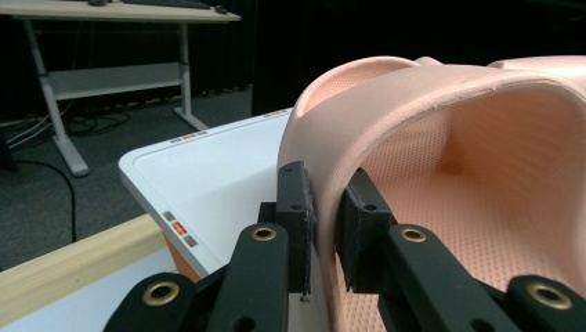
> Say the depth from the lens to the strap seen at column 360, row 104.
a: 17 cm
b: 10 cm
b
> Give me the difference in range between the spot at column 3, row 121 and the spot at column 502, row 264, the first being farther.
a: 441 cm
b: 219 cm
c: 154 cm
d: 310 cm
c
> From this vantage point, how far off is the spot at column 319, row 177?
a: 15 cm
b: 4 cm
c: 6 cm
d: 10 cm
d
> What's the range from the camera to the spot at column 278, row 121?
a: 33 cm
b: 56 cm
a
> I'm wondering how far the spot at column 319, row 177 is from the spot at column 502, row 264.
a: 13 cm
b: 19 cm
a
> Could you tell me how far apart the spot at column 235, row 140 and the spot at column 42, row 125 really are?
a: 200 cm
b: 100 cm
a
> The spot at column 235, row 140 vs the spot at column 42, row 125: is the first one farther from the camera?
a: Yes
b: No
b
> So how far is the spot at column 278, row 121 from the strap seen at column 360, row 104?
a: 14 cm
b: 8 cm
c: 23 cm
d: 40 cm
c
